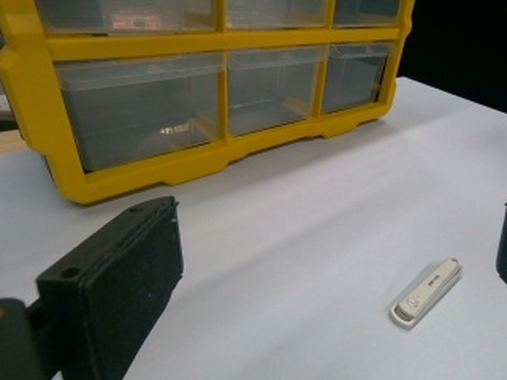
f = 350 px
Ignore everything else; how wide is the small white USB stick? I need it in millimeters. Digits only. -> 17
